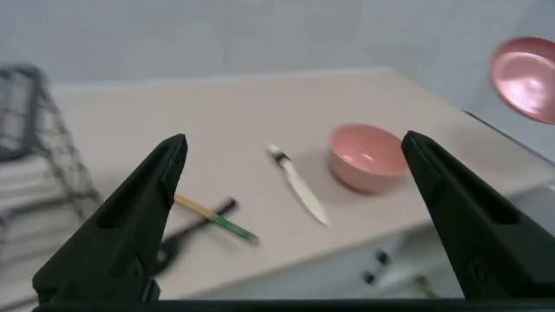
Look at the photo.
| camera range to the point at [361, 276] | 562 millimetres |
| depth of the point at [366, 24] | 874 millimetres |
| the point at [341, 283] distance from lens | 544 millimetres |
| closest to lens, the point at [266, 169] or the point at [214, 45] | the point at [266, 169] |
| the point at [181, 68] z distance from camera | 740 millimetres |
